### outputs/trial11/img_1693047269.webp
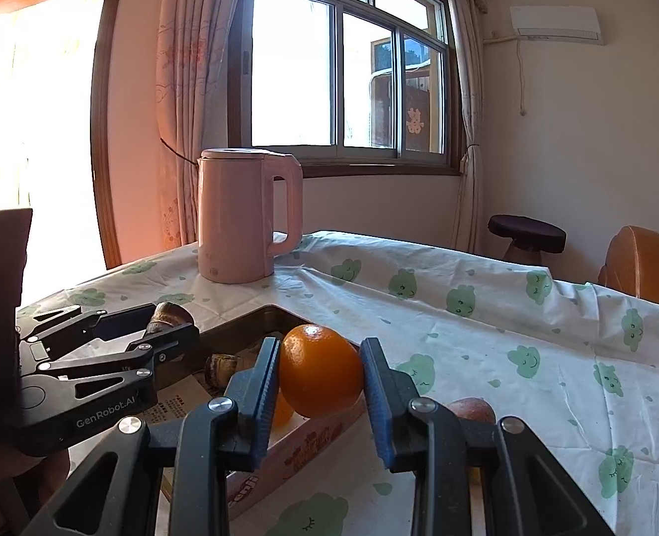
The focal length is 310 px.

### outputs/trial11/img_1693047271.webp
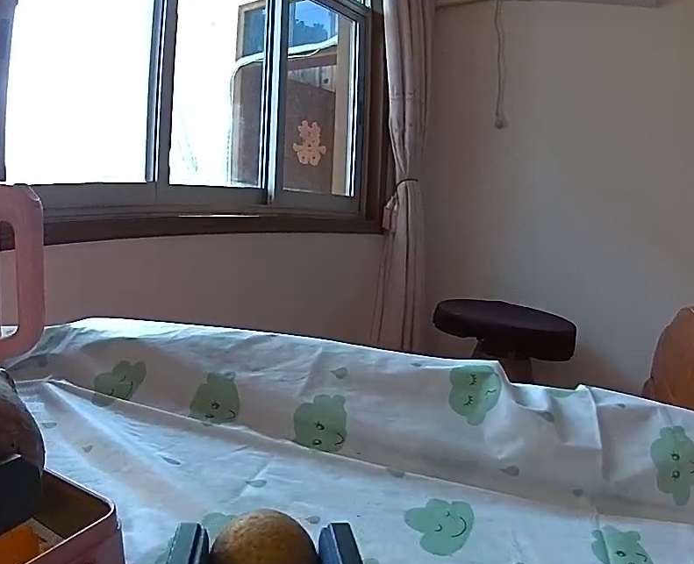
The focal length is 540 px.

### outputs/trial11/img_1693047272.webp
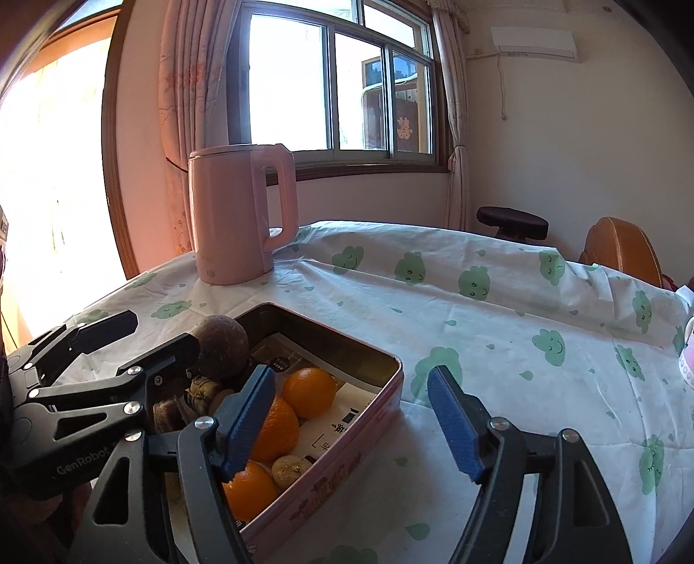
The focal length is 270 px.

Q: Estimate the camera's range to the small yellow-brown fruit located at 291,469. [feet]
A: 0.4
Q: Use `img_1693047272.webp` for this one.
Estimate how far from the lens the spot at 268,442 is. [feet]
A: 0.4
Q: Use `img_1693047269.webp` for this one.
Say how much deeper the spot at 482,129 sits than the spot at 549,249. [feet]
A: 1.4
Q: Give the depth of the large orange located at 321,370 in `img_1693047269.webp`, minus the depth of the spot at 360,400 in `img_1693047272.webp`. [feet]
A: -0.3
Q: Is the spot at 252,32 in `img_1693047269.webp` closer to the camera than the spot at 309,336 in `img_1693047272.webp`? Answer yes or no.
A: no
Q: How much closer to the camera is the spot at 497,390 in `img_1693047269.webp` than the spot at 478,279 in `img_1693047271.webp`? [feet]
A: 7.6
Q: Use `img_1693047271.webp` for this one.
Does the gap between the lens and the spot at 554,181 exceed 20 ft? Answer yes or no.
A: no
